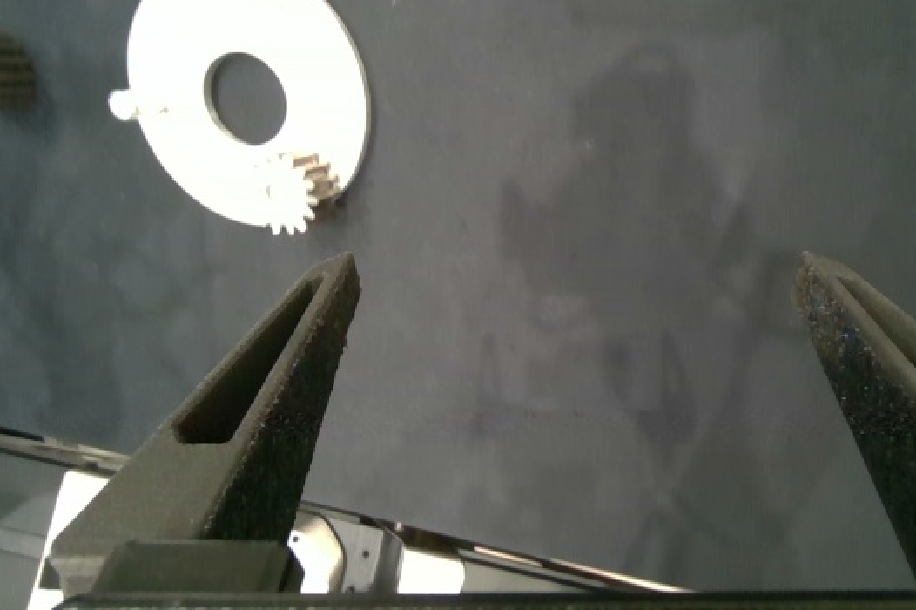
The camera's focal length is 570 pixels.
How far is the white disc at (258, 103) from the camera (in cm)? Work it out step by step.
Physical span: about 12.1 cm
Opposite edges: (136, 103), (368, 103)
Apparent span = 368 - 136 = 232 px
Depth = focal length * physical span / apparent span = 570 * 12.1 / 232 = 29.7 cm
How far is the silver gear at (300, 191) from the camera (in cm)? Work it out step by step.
Physical span: about 3.6 cm
Opposite edges: (268, 197), (338, 186)
Apparent span = sqrt((338 - 268)^2 + (197 - 186)^2) = 71 px
Depth = focal length * physical span / apparent span = 570 * 3.6 / 71 = 28.9 cm
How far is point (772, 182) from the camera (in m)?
0.283
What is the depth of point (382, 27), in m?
0.287
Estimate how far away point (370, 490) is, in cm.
39.8
